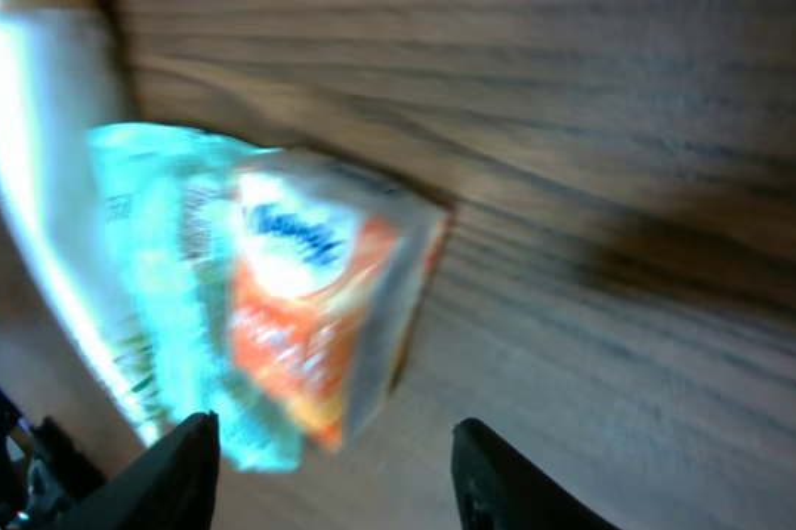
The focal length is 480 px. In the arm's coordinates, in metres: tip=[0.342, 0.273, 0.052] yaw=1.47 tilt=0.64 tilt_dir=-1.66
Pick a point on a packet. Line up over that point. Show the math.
Packet: at (339, 234)
Where the gripper would land: (452, 325)
Offset right in the image ~ -0.017 m
Offset up in the image ~ 0.032 m
Image right, in the arm's axes = (cos(yaw), sin(yaw)) = (cos(1.47), sin(1.47)) = (0.101, 0.995)
Image up, in the arm's axes = (-sin(yaw), cos(yaw)) = (-0.995, 0.101)
Move = offset right * image right + offset up * image up = -0.017 * (0.101, 0.995) + 0.032 * (-0.995, 0.101) = (-0.034, -0.014) m
New position = tip + move = (0.342, 0.273) + (-0.034, -0.014) = (0.308, 0.259) m
Distance to move = sqrt((-0.034)**2 + (-0.014)**2) = 0.037 m
Lined up to begin with (within 0.02 m)? 0.037 >= 0.02, so no
